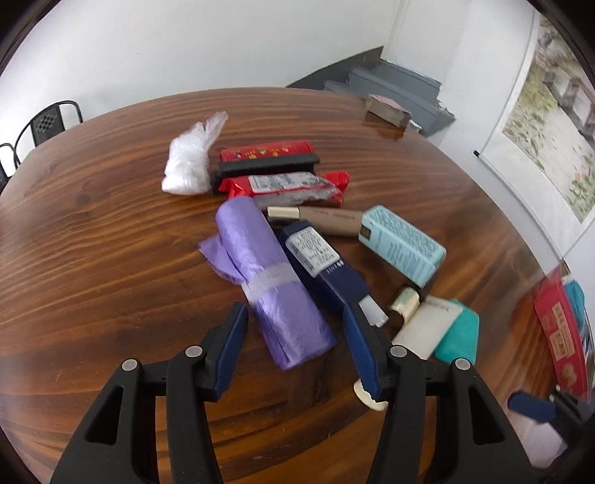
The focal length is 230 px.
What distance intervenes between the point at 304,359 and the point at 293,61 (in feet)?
6.071

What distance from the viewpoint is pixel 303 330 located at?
0.106 meters

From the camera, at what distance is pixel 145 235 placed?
0.152 meters

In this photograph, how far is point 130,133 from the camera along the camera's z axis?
0.825 feet

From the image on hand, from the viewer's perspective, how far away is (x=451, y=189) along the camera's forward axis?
0.978 ft

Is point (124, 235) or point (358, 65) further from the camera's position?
point (358, 65)

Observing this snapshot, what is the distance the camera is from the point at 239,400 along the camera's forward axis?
0.100 meters

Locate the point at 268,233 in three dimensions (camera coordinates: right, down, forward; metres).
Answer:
(-0.015, -0.009, 0.135)

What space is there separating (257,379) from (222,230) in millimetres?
92

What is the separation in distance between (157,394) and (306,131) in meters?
0.344

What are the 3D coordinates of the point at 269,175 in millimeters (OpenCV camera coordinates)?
(-19, -58, 176)

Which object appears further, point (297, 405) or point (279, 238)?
point (279, 238)

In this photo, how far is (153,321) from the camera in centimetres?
11.6

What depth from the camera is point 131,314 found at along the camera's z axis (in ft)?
0.377

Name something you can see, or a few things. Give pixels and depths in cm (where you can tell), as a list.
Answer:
- beige tube (327, 220): 17.4 cm
- round wooden table (93, 260)
- crumpled white bag (189, 164): 16.7 cm
- teal case (457, 335): 12.5 cm
- white tube (424, 328): 12.2 cm
- navy box (319, 260): 14.0 cm

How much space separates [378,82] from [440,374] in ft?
6.003

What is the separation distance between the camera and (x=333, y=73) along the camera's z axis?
1.432 meters

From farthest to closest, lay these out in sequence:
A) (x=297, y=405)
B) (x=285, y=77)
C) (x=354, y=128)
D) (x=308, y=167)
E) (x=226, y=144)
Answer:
1. (x=285, y=77)
2. (x=354, y=128)
3. (x=226, y=144)
4. (x=308, y=167)
5. (x=297, y=405)
